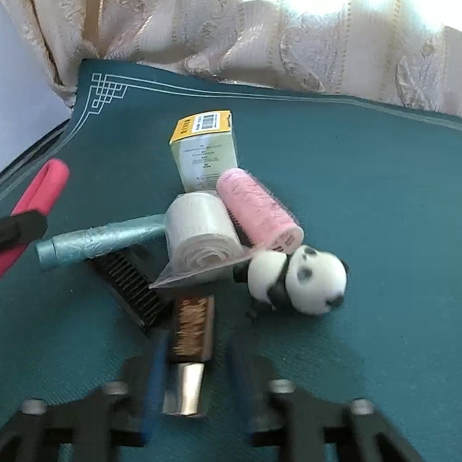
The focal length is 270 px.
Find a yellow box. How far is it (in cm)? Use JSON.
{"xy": [204, 147], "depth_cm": 17.9}
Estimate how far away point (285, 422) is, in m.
0.064
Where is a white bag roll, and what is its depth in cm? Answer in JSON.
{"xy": [201, 229], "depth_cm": 13.5}
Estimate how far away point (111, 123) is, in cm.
39.5
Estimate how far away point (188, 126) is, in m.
0.187
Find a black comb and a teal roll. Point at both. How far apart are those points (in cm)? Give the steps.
Black comb: at (131, 289), depth ≈ 14.8 cm
Teal roll: at (104, 240), depth ≈ 15.9 cm
Difference in the image plane ≈ 3.5 cm
Depth difference = 15.9 - 14.8 = 1.1 cm
Total distance = √(difference in the image plane² + depth difference²) = √(3.5² + 1.1²) = 3.7 cm
